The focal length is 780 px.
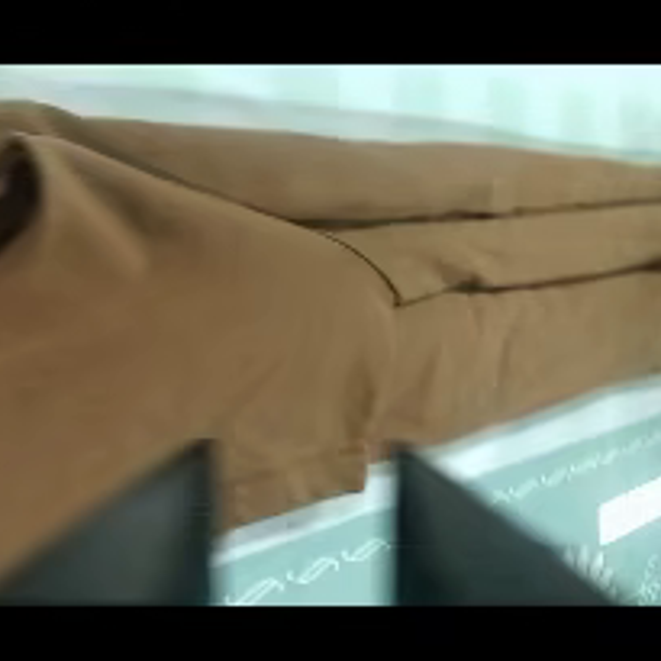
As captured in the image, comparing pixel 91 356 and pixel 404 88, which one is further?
pixel 404 88

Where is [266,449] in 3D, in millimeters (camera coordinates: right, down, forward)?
(-28, 53, 340)

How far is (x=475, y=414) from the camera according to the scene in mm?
440

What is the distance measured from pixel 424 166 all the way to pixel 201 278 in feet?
0.496

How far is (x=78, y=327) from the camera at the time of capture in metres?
0.278

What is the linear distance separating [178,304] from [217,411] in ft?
0.160

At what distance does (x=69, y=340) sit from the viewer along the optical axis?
27.6cm

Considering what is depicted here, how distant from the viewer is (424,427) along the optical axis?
41.1 centimetres

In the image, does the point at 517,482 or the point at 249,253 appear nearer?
the point at 249,253

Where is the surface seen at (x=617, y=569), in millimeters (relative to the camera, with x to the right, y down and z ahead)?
(205, 171, 555)

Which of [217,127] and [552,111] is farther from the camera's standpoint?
[552,111]

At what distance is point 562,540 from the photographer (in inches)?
19.96

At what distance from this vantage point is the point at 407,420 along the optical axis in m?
0.404

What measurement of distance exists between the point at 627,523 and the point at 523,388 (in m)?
0.172

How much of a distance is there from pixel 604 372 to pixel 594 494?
8.4 cm

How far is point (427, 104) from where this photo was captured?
0.408 m

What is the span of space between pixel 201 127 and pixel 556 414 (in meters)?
0.303

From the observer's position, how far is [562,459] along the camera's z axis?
1.660 feet

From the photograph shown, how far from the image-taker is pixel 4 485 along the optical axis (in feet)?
0.860

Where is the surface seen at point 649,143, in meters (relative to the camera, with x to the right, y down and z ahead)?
(0.231, -0.136, 0.570)

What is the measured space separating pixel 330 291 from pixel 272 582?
5.25 inches
